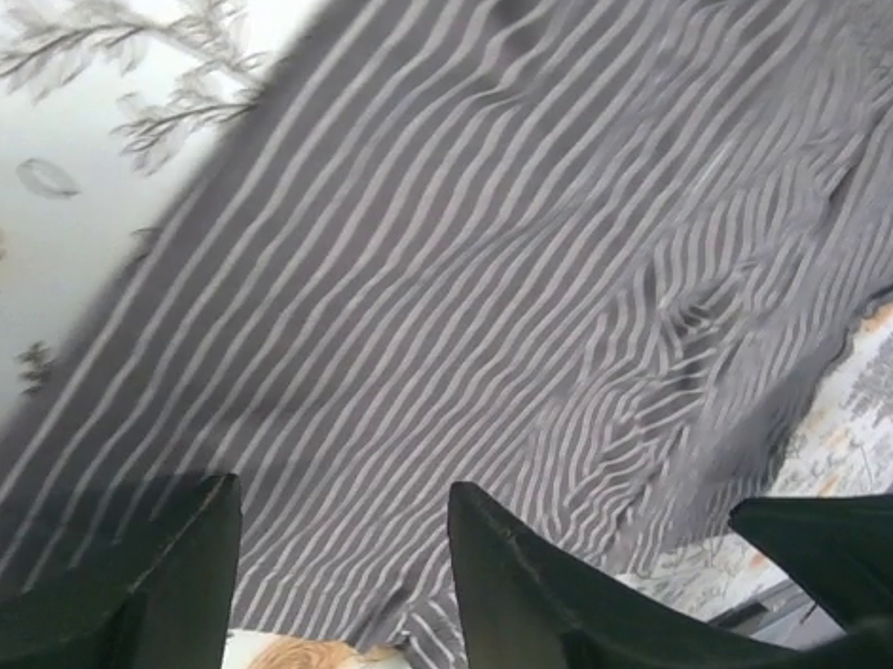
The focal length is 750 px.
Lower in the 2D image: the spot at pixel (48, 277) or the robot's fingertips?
the robot's fingertips

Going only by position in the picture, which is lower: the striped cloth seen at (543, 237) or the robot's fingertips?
the robot's fingertips

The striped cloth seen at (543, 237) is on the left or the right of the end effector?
right

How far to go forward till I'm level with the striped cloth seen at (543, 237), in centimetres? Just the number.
6.0

